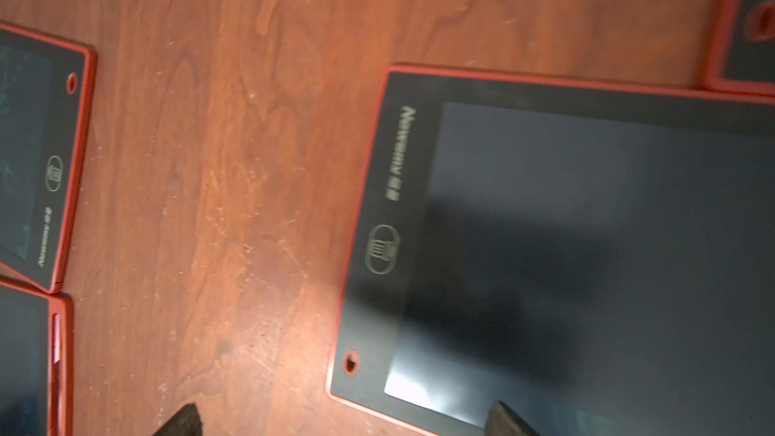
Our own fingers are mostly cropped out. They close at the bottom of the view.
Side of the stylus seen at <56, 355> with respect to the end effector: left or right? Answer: For alignment with the stylus seen at <56, 355>, the direction of travel is left.
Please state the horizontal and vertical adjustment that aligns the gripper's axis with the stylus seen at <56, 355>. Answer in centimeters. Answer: The alignment correction needed for the stylus seen at <56, 355> in the tool frame is 18.7 cm left and 5.9 cm down.
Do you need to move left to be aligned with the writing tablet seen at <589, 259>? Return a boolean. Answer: False
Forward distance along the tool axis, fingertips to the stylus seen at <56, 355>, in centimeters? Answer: Counting only the direction the gripper points, the stylus seen at <56, 355> is ahead of the jaw tips by 8.5 cm.
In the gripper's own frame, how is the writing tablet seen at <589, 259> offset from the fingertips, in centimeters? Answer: The fingertips will meet the writing tablet seen at <589, 259> after a gripper-frame move of 9.0 cm right, 3.2 cm up and 4.1 cm forward.
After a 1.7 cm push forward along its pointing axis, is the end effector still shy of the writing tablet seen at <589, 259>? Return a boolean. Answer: True
